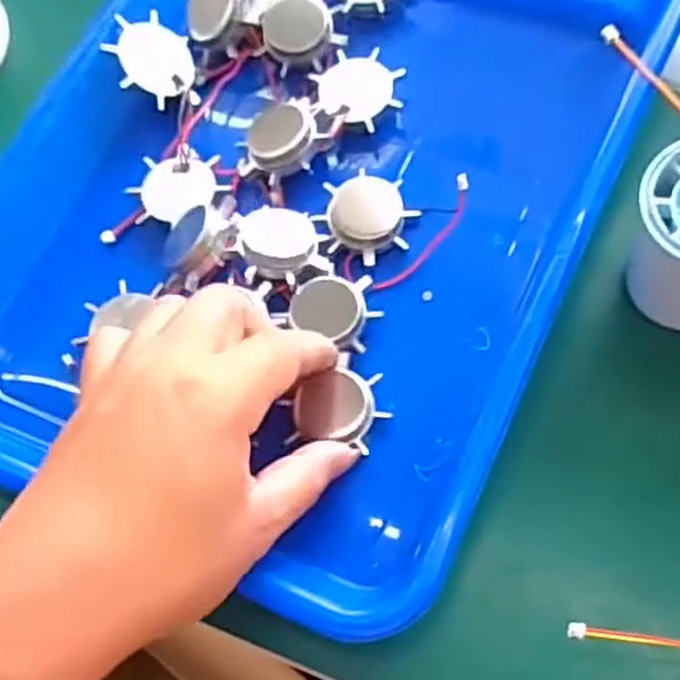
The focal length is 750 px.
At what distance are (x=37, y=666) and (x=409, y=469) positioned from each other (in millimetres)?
148

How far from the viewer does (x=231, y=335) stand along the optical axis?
27.6 centimetres

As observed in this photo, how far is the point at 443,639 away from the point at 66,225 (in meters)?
0.254

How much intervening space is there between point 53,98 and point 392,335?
18.6cm

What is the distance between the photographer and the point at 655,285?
302 millimetres

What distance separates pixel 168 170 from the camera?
14.61 inches

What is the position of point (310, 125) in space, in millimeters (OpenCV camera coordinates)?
(-10, -90, 356)

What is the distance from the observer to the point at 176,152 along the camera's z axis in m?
0.374

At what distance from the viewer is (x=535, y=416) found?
0.307m

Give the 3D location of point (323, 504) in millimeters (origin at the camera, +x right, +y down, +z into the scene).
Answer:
(-6, 64, 285)

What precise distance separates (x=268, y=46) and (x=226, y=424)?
0.733 ft

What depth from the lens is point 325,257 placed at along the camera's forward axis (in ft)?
1.092

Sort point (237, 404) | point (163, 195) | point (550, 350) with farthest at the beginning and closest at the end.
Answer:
point (163, 195), point (550, 350), point (237, 404)

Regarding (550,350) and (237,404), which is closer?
(237,404)

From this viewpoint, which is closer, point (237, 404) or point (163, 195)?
point (237, 404)

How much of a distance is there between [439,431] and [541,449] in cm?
4.5

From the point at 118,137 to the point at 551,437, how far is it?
24.2cm

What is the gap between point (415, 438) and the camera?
299mm

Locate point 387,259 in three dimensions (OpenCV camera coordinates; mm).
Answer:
(23, -33, 338)

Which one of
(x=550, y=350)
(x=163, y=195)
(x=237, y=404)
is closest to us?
(x=237, y=404)

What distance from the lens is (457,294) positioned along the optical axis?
32.6 centimetres

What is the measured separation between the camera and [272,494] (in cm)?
25.2
